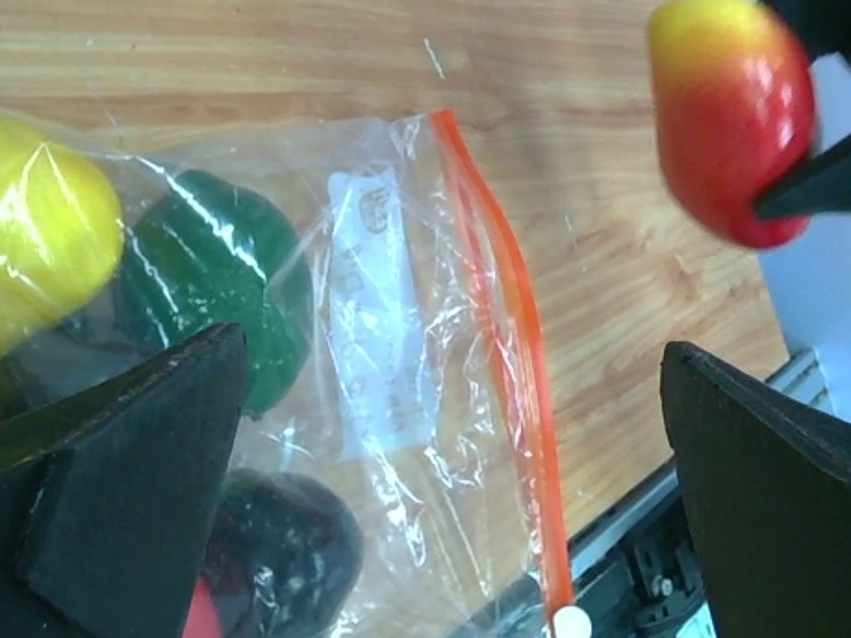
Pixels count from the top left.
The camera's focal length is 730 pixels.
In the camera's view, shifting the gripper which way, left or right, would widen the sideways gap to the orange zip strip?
left
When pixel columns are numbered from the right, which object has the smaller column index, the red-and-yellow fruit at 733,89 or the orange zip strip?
the red-and-yellow fruit
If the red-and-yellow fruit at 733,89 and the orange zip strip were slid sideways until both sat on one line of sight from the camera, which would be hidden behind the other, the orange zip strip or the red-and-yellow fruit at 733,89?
the orange zip strip
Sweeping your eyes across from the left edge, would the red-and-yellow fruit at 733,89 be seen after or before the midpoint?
after
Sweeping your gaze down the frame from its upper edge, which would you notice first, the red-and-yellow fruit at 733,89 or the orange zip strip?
the red-and-yellow fruit
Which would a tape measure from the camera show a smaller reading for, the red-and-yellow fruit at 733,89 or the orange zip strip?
the red-and-yellow fruit
